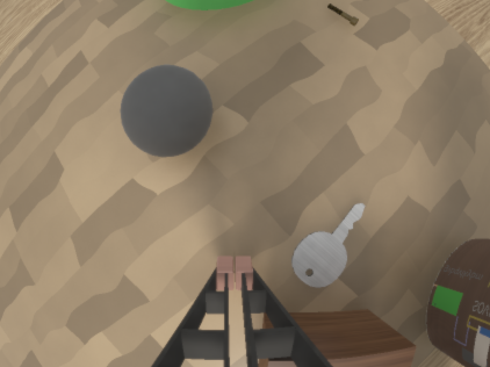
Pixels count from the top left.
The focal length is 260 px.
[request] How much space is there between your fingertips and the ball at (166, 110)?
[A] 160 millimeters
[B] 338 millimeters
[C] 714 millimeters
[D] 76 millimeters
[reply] D
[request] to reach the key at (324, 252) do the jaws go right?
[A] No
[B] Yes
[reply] B
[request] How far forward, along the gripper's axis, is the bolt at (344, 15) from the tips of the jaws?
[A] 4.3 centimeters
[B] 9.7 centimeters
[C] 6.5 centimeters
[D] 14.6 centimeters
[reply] A
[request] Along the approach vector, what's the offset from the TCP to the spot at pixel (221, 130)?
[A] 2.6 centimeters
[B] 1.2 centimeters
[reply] A
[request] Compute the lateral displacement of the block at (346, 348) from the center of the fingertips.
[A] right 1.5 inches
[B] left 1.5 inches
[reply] A
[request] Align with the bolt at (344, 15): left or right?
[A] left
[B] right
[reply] B
